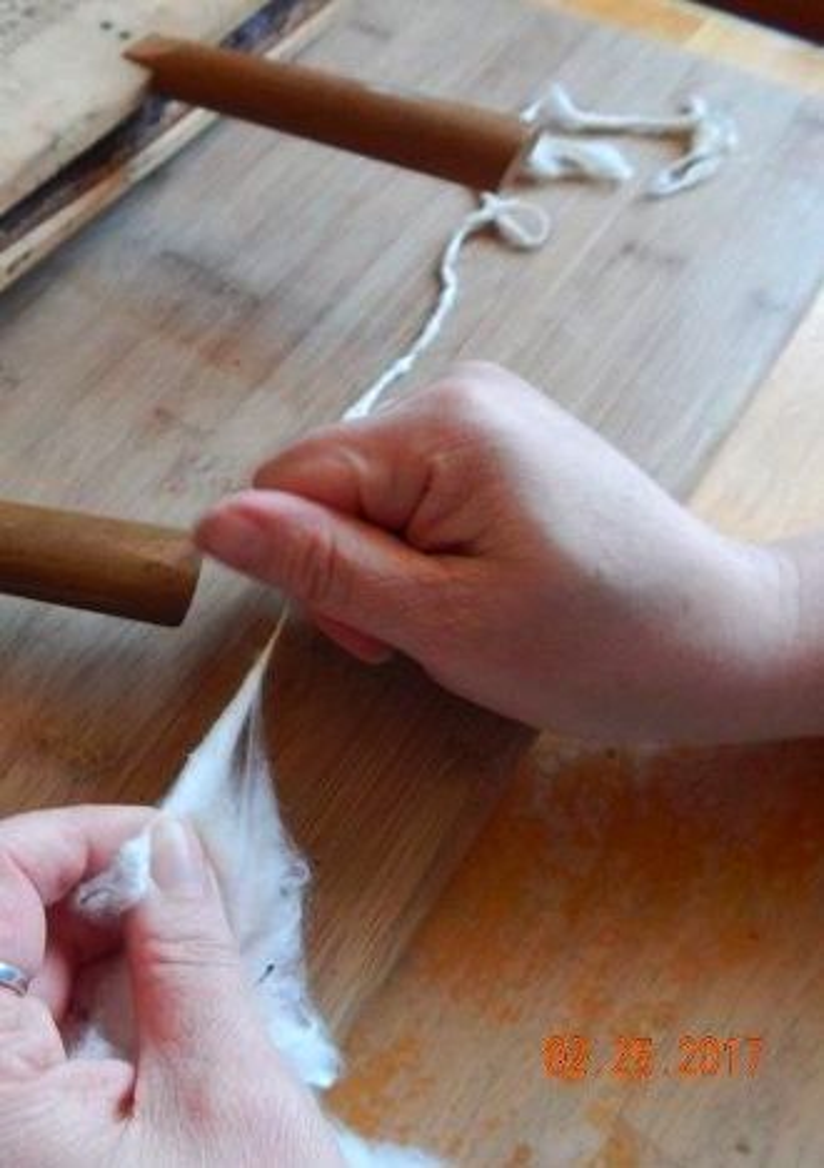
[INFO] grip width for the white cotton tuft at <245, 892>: 4.8 cm
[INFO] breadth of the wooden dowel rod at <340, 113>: 1.8 cm
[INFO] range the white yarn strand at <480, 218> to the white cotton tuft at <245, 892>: 22.7 cm
